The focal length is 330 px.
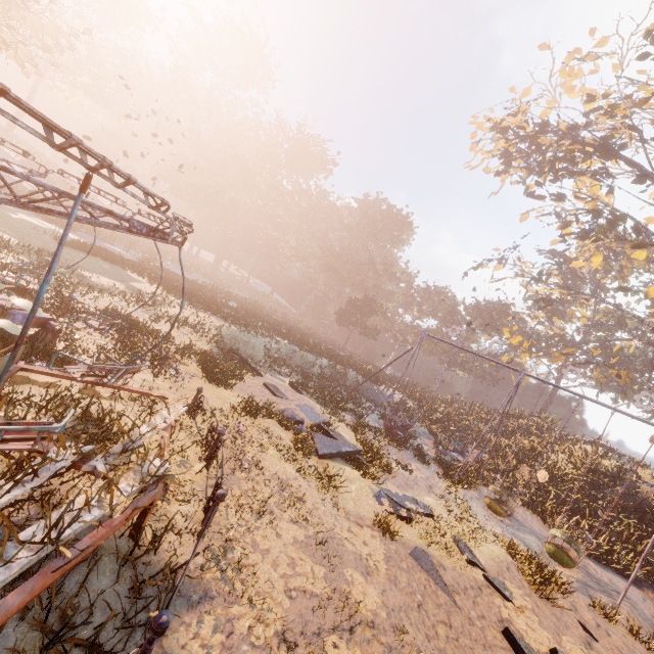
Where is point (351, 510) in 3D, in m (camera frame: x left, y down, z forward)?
(-0.61, 4.65, 8.30)

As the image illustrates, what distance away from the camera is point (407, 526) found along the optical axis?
8852 mm

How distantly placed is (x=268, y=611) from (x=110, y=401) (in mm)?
5396

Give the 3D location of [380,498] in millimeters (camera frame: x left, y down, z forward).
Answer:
(-1575, 5026, 9602)

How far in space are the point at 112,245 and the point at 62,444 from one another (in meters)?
34.6

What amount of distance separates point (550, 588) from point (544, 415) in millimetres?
24468

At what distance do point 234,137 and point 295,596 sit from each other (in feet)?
220

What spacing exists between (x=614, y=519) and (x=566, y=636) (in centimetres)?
1233

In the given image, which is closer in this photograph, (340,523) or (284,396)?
(340,523)

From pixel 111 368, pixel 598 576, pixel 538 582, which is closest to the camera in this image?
pixel 111 368

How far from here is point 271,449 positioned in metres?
8.63

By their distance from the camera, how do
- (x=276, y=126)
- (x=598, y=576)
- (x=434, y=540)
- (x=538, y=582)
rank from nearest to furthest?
(x=434, y=540) < (x=538, y=582) < (x=598, y=576) < (x=276, y=126)

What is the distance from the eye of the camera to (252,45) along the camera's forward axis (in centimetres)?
5569

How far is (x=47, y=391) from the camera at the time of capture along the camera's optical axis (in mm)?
5797

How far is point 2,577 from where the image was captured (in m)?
2.54

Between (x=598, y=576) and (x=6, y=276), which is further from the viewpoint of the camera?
(x=598, y=576)

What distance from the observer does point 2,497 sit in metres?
3.12

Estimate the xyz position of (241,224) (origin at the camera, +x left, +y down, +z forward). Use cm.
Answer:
(1638, -1972, 6278)

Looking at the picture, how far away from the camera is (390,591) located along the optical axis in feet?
19.9

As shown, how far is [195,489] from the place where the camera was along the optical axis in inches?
225

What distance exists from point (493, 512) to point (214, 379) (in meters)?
12.8

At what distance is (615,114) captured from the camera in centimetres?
1805

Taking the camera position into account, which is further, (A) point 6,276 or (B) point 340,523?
(A) point 6,276
